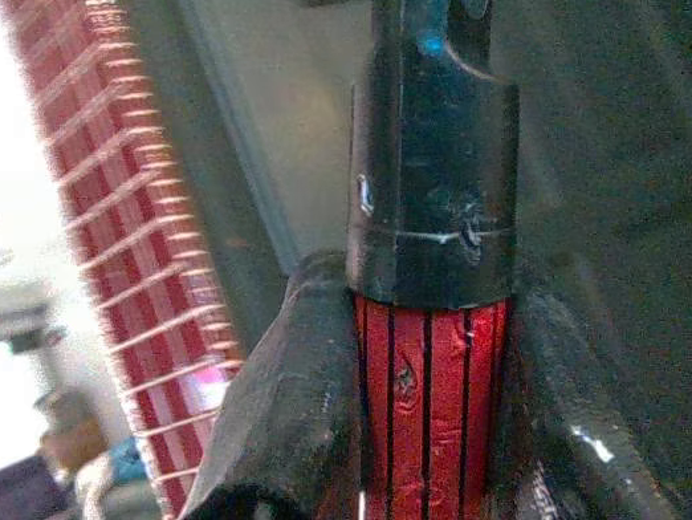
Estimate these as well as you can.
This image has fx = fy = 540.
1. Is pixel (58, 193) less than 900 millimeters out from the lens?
yes
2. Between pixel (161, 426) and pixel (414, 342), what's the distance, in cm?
Approximately 58.2 centimeters.
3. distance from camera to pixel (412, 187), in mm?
Looks like 64 millimeters.
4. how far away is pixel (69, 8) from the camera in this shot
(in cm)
Maybe 64.9 centimeters.
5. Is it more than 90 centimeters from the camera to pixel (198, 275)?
no
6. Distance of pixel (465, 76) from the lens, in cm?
Approximately 6.2 centimeters.
